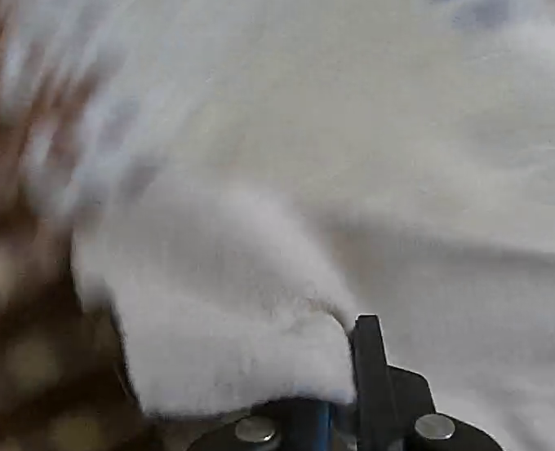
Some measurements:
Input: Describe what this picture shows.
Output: A black gripper holds a bunched piece of pale fabric, with more whitish fabric behind it and a blurry brown patterned surface at the left.
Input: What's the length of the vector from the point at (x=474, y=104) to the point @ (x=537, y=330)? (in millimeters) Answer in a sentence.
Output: The distance is about 89 mm.
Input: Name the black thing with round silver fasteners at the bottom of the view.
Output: a gripper
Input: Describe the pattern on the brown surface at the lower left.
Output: It has blurry, lighter yellowish spots on dark brown.
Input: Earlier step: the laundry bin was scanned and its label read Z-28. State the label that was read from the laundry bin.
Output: Z-28
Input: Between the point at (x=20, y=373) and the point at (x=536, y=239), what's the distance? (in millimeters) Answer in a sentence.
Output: My estimate is 190 mm.
